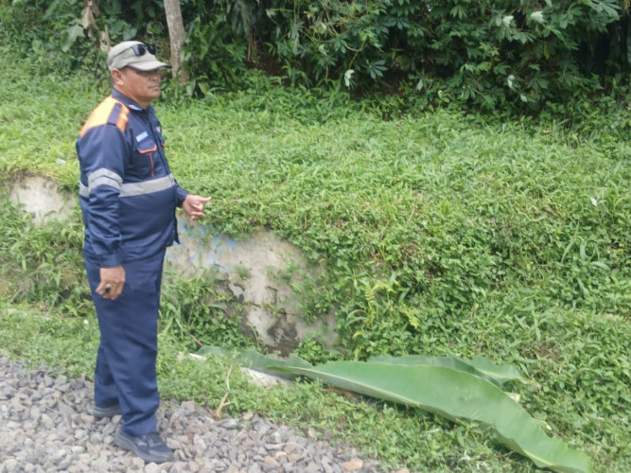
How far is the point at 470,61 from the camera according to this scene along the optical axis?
23.8 ft

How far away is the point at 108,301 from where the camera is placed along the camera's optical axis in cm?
343

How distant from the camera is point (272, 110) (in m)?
7.29

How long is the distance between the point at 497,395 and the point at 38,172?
401cm

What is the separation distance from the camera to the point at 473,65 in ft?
22.8

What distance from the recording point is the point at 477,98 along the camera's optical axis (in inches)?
278

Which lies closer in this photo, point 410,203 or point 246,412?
point 246,412

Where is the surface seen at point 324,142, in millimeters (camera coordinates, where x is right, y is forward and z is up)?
(73, 6187, 807)

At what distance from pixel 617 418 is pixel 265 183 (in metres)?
2.85

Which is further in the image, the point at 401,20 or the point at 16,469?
the point at 401,20

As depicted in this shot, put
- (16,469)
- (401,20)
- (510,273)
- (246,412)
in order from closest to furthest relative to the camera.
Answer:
(16,469)
(246,412)
(510,273)
(401,20)

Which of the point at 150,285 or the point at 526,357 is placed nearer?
the point at 150,285

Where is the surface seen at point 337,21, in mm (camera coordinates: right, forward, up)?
(217, 7195, 2146)

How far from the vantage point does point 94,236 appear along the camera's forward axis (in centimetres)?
322

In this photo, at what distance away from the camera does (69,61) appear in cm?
842

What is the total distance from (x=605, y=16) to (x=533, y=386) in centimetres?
383

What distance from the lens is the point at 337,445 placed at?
3.82 m

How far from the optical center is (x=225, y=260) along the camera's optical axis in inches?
204

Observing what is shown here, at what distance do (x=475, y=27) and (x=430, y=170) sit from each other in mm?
2235

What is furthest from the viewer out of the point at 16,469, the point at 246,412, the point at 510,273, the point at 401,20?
the point at 401,20

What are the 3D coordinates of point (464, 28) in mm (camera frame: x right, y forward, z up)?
(1439, 6984, 2011)

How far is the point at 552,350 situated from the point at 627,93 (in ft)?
12.0

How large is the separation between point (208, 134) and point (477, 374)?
353cm
